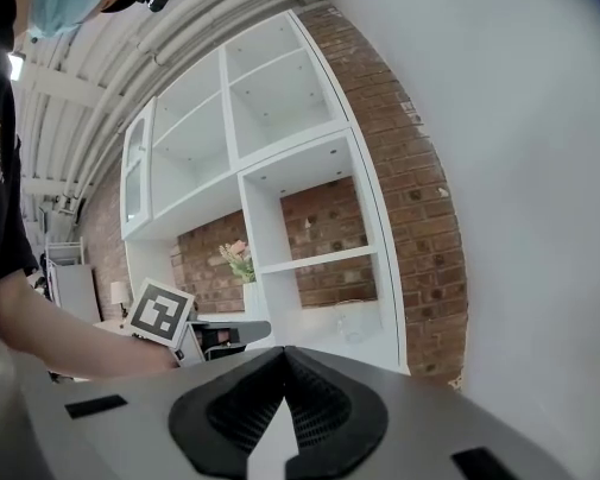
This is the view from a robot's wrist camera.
- Between the point at (x=178, y=307) and the point at (x=417, y=203), how much farther out is the latter? A rough figure will do. Say it as you would aloud.
- forty-two centimetres
- Compute the depth of the point at (x=150, y=218) in camera coordinates. A rough figure will do. Say it as you would aloud.
- fifty-four centimetres
- For this image, determine the depth of the point at (x=169, y=152). A rough figure will do. Say it as you would aloud.
- sixty-five centimetres
- Depth check: which is nearer the camera, the point at (x=188, y=307) or the point at (x=178, y=278)?
- the point at (x=188, y=307)
- 60 centimetres: is the point at (x=368, y=190) farther than that from the camera? Reply YES or NO.
- NO
